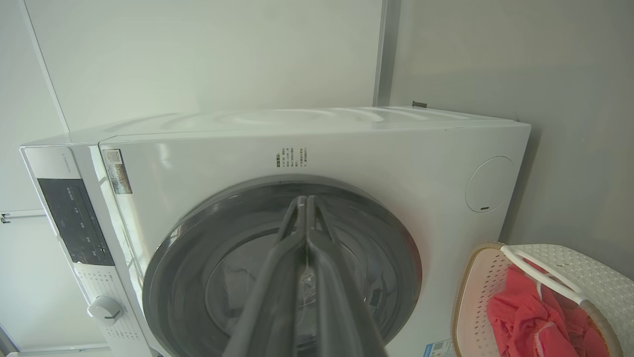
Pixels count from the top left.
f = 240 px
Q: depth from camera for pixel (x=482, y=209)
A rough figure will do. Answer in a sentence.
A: Pixel (x=482, y=209) is at a depth of 47 centimeters.
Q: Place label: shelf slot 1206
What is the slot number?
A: Slot 1206
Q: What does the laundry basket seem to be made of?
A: It seems to be made of plastic.
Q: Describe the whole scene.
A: A white front-loading washing machine stands against pale walls, appearing turned on its side in the view. A light basket holding reddish-pink fabric sits at the lower right. Dark gripper fingers reach in from the bottom, in front of the machine's round door.
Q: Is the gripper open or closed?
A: The gripper looks closed, with its fingertips together.
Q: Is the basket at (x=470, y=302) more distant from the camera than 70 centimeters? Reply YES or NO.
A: NO
